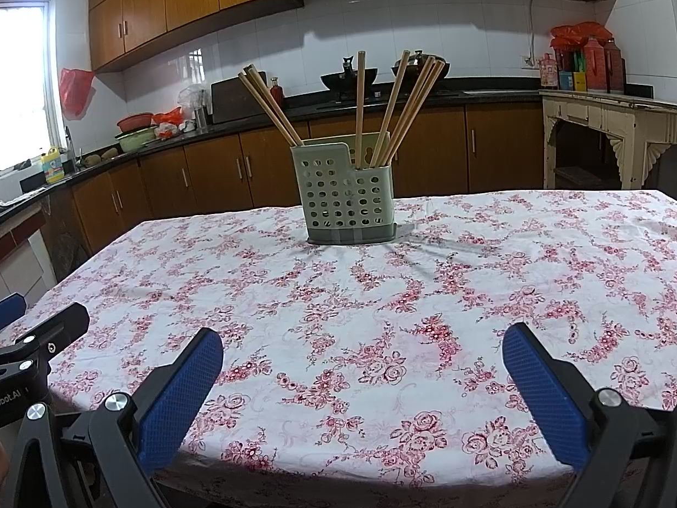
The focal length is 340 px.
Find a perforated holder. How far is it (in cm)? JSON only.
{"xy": [347, 203], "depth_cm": 45.6}
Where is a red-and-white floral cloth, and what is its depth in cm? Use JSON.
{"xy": [362, 400], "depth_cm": 22.9}
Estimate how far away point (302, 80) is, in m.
2.03
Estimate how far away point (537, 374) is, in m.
0.08
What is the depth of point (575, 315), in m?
0.27
